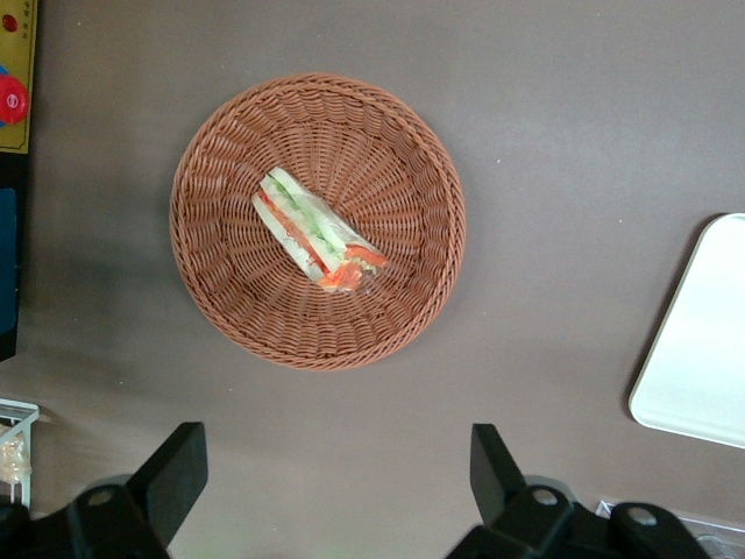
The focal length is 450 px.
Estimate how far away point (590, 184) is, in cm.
48.2
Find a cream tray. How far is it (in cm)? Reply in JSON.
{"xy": [700, 349], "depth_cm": 52.7}
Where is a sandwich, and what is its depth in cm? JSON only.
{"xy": [317, 231], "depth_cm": 40.2}
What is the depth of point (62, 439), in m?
0.579
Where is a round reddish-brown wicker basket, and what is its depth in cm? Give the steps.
Location: (233, 315)
Opposite edges: (170, 223), (465, 223)
Size in pixels = 465 - 170 = 295 px
Physical size ≈ 29.0 cm
Distance from the camera = focal length × physical size / size in pixels = 450 × 29.0 / 295 = 44.2 cm
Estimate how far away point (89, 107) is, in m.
0.470
